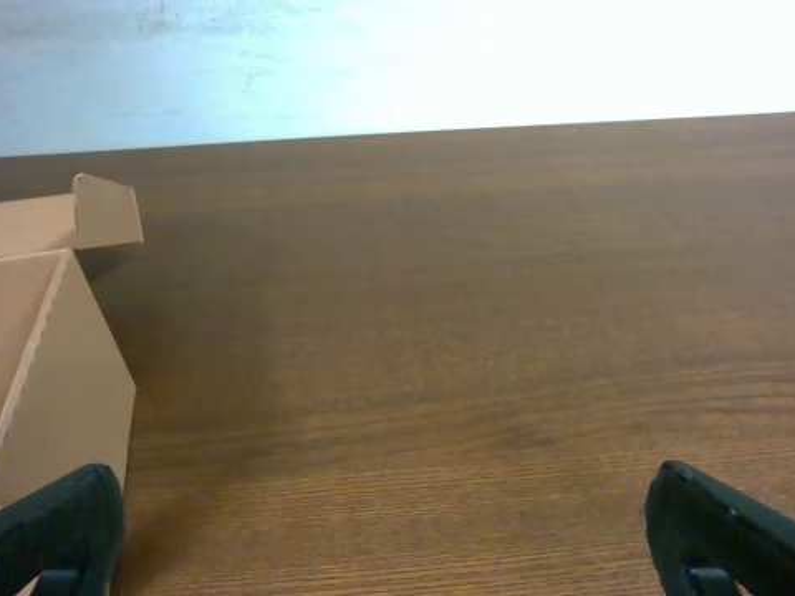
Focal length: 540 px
[INFO] approach-axis distance from the gripper tips to the box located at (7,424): 0.067 m.
[INFO] the box L-R distance from jaws: Left 0.125 m.
